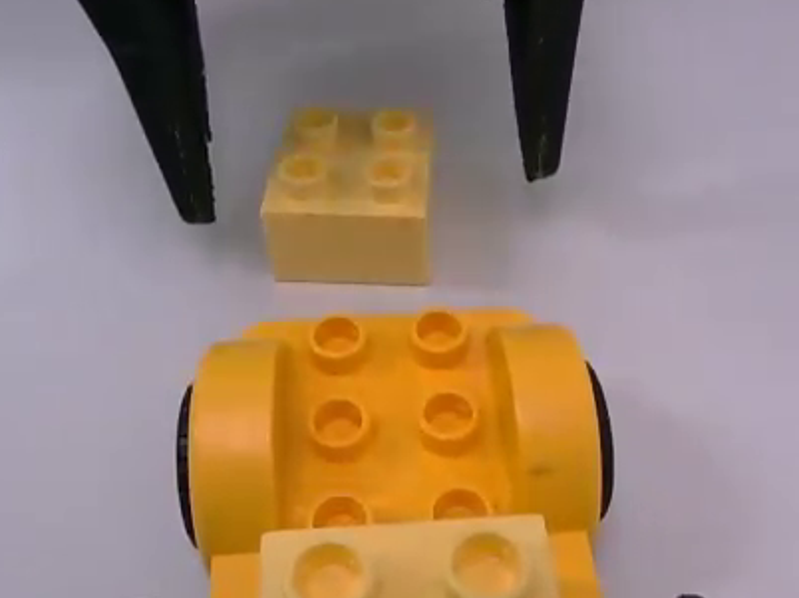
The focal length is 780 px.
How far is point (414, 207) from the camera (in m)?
0.152
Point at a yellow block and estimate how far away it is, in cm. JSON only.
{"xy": [438, 414], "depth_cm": 11.9}
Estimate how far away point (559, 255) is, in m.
0.168
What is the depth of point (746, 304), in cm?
15.9
